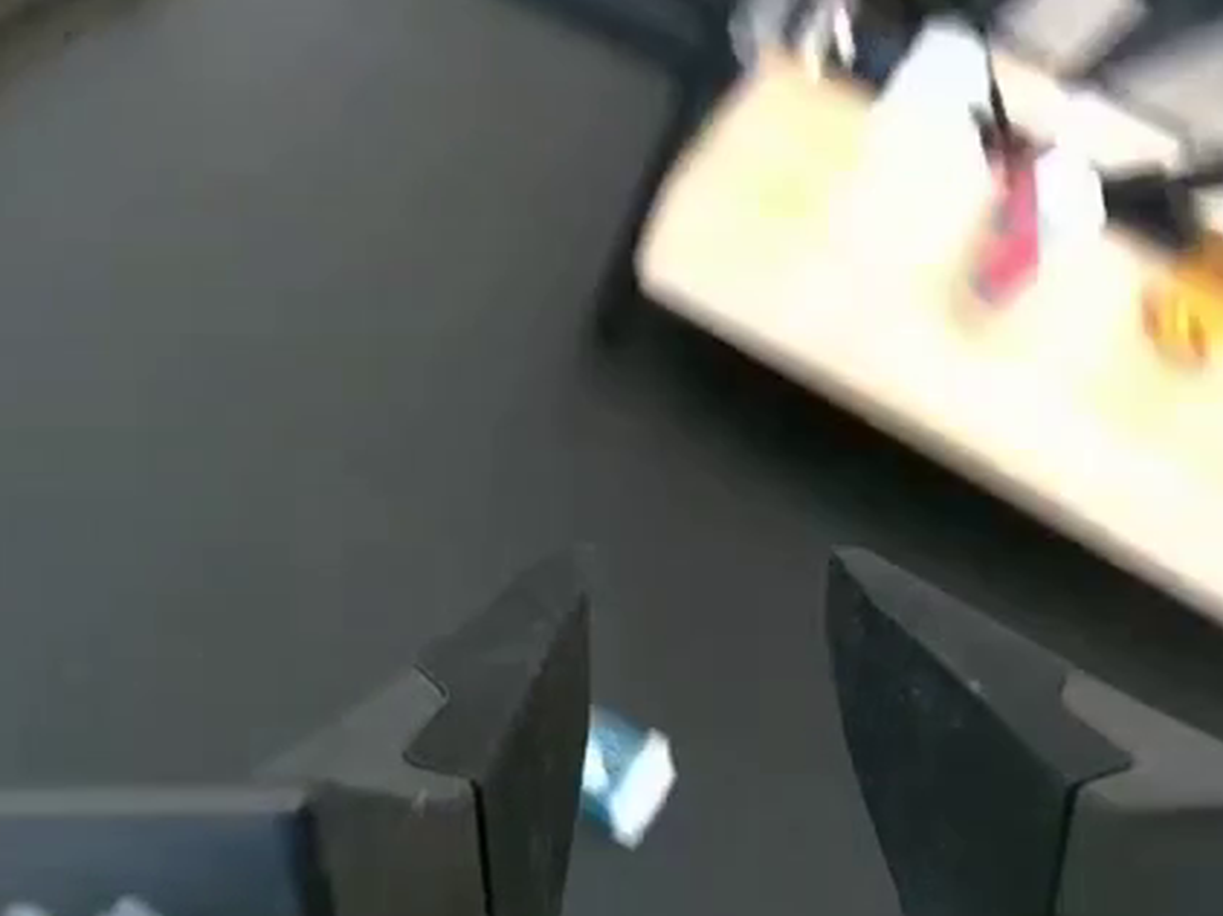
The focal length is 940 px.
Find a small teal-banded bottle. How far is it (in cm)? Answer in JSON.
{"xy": [630, 775], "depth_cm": 28.2}
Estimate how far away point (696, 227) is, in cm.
39.2
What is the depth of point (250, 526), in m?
0.311
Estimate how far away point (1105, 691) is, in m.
0.070
